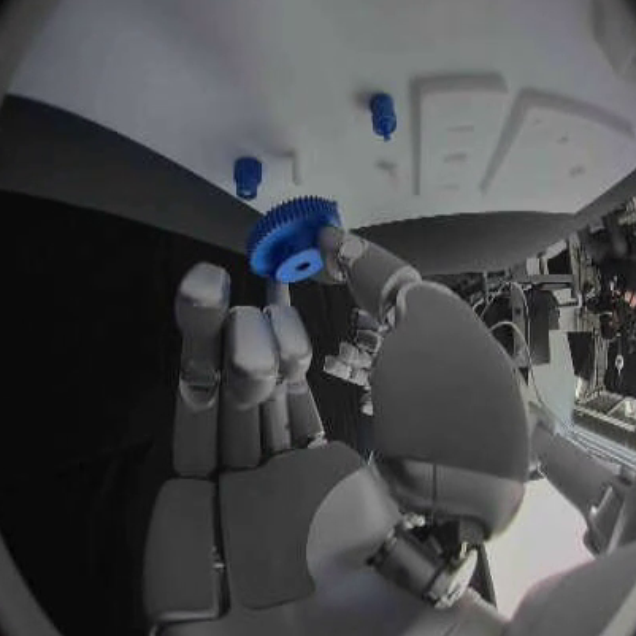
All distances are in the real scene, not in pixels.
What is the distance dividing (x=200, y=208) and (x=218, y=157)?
0.09 metres

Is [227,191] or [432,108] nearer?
[432,108]

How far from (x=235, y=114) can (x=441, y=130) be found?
0.410ft

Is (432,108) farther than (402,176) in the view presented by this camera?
No

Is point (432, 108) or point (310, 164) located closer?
point (432, 108)

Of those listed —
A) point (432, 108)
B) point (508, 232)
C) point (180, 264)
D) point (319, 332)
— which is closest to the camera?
point (432, 108)

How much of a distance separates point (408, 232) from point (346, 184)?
16.0 centimetres

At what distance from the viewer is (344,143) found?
130mm

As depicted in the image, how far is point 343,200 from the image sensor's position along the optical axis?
0.21 meters

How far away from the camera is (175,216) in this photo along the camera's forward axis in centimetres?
21.4

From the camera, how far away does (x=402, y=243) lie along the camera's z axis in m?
0.35

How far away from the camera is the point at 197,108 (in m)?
0.09

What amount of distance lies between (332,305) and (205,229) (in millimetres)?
1412

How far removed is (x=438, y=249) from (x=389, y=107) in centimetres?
34.2

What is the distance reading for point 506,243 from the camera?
286 millimetres

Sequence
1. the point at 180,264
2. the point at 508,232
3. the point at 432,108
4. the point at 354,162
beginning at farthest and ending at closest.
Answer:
the point at 180,264 → the point at 508,232 → the point at 354,162 → the point at 432,108

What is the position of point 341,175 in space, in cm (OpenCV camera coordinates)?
(2.0, -9.7, 16.6)

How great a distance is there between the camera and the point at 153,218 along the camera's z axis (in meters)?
0.21

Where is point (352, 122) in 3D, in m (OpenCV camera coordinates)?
(0.021, -0.098, 0.111)

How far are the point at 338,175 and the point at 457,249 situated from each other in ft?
1.04

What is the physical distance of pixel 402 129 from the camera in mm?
112

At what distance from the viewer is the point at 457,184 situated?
15.4 cm

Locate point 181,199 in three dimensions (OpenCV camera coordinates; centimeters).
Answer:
(-14.0, -9.7, 18.1)
